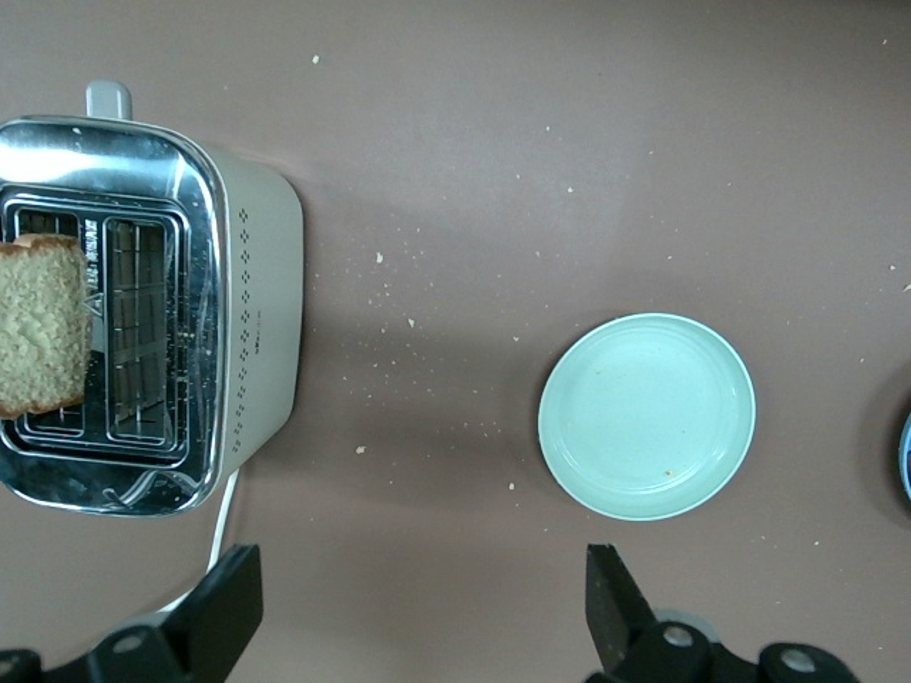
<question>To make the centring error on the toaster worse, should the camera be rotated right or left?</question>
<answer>right</answer>
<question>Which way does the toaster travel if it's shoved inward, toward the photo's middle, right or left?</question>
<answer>right</answer>
